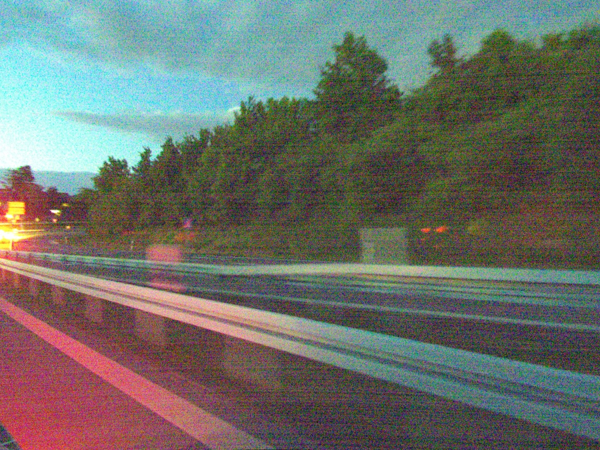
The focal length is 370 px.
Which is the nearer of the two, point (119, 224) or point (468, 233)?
point (468, 233)

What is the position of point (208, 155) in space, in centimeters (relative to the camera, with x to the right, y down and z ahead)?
(-1078, -792, 4340)

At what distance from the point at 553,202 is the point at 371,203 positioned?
30.8 feet

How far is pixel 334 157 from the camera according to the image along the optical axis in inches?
1200

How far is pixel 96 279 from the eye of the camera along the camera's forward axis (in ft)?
37.9

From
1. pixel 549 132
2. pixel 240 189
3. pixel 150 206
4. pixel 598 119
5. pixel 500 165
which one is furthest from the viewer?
pixel 150 206

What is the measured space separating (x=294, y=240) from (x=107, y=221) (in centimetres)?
3681

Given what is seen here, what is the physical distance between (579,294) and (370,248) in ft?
47.6

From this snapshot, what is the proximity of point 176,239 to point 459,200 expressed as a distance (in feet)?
84.7

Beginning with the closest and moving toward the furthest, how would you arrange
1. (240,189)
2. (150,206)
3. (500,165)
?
1. (500,165)
2. (240,189)
3. (150,206)

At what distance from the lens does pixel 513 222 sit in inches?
768

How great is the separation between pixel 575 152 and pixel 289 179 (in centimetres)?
1835

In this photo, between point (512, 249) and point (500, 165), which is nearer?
point (512, 249)

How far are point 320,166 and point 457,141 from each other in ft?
34.9

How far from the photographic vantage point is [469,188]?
20.3 m

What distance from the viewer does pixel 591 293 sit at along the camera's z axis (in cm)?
468

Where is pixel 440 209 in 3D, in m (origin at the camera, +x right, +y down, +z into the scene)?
(7.90, -0.87, 21.82)

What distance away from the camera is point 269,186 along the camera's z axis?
100 feet

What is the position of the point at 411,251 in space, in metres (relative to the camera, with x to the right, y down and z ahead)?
(5.93, 1.35, 20.60)

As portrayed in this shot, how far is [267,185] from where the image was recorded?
99.9ft

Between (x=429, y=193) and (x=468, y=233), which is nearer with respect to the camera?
(x=468, y=233)

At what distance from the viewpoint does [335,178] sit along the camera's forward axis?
93.0 ft

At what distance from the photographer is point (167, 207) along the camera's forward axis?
4177 centimetres
